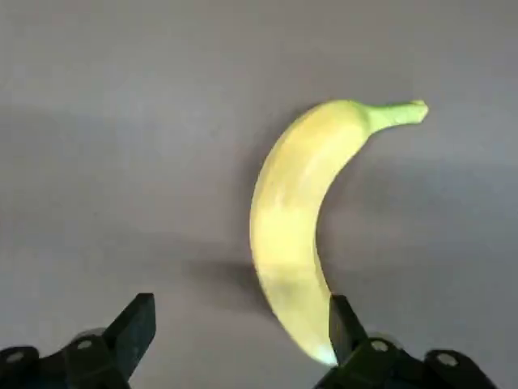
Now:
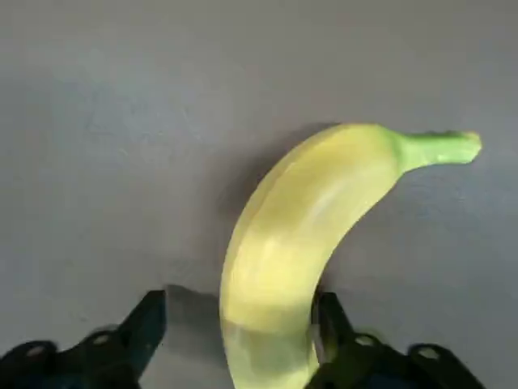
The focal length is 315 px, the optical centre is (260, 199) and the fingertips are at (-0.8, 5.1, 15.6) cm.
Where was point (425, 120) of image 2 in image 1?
[385, 91]
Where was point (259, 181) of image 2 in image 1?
[265, 158]
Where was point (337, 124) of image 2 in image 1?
[317, 104]
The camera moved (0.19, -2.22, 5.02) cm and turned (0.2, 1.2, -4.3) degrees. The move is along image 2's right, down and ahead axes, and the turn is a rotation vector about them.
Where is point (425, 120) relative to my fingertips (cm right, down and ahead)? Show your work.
In image 1: (385, 91)
Lens distortion: small
With the camera's turn undone = (385, 91) rotated by (-0.2, -1.2, 4.3) degrees = (385, 102)
Shift in x = 385 - 425 = -40 px
Pixels from centre = 385 - 260 = 125 px
Depth = (focal length * move right - pixels from centre * move ahead) / shift = (315 * 0.19 - 125 * 5.02) / (-40) = (59.85 - 627.5) / (-40) = -567.65 / (-40) = 14.2 cm
Right of the camera = (x - centre x) * depth / focal length = (425 - 260) * 14.2 / 315 = 7.4 cm
Down from the camera = (y - centre y) * depth / focal length = (120 - 199) * 14.2 / 315 = -3.6 cm
Offset = (right, down, depth) - fingertips = (7.4, -3.6, 14.2) - (-0.8, 5.1, 15.6) = (8.2, -8.7, -1.4) cm
Between the fingers? no
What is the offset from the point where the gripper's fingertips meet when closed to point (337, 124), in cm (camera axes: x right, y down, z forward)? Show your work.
In image 1: (317, 104)
Lens distortion: small, but the parallax is too slight for a reliable depth
Depth ≈ 14.3 cm
Right of the camera = (x - centre x) * depth / focal length = (337 - 260) * 14.3 / 315 = 3.5 cm
Down from the camera = (y - centre y) * depth / focal length = (124 - 199) * 14.3 / 315 = -3.4 cm
Offset = (right, down, depth) - fingertips = (3.5, -3.4, 14.3) - (-0.8, 5.1, 15.6) = (4.3, -8.5, -1.3) cm
Between the fingers? no
